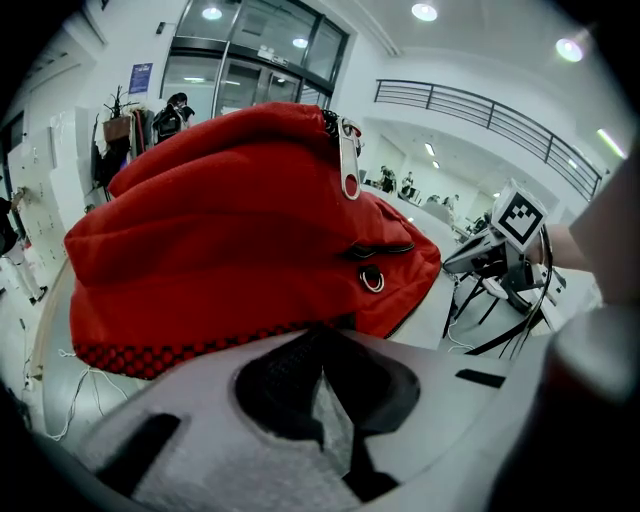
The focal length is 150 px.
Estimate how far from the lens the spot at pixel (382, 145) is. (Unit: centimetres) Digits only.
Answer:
455.7
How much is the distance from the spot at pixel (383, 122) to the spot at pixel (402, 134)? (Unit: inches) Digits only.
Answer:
32.1
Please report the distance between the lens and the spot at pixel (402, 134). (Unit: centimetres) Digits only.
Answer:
359.3
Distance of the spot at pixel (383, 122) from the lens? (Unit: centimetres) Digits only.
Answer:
327.9
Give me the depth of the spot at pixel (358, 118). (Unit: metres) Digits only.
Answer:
3.264
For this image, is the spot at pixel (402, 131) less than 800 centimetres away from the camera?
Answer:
Yes.
